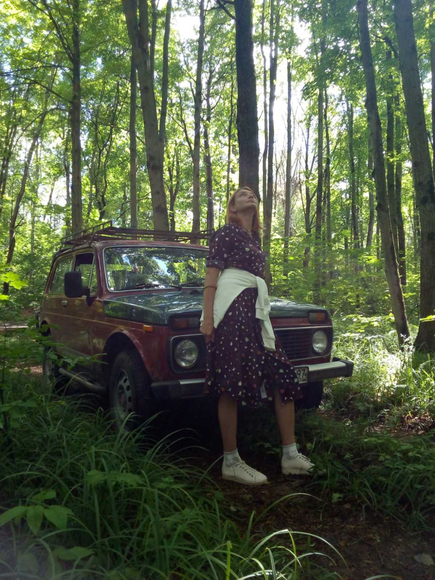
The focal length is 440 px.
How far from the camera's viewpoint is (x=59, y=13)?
11.0 meters

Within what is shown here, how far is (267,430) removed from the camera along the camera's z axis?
3979 millimetres

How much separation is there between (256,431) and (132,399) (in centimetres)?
116

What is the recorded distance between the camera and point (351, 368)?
4277mm

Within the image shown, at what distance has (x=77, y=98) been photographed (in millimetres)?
11930

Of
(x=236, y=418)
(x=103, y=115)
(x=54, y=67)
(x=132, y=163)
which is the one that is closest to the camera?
(x=236, y=418)

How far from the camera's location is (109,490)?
2.20m

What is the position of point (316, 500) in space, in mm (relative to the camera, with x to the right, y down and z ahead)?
(654, 1380, 2922)

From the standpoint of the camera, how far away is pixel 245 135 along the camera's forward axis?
6.46 m

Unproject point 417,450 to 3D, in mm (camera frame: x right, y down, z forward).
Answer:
(1444, 1159, 3217)

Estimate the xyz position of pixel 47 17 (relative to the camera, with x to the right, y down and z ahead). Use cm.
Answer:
(-466, -745, 1217)

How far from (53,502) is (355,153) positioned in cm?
2103

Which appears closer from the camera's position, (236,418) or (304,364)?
(236,418)

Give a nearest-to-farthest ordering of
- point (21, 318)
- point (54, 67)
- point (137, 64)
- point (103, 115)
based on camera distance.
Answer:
1. point (21, 318)
2. point (137, 64)
3. point (54, 67)
4. point (103, 115)

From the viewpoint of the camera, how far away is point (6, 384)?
2.80 metres

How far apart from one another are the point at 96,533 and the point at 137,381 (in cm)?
151

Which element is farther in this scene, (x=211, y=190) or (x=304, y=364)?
(x=211, y=190)

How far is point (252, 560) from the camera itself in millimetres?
2111

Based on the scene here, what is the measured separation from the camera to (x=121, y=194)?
33.9 m

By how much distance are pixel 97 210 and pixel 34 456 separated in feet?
82.9

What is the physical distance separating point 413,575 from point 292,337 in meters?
2.14

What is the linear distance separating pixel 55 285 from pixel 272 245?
6.58 meters

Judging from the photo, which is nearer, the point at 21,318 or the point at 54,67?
the point at 21,318
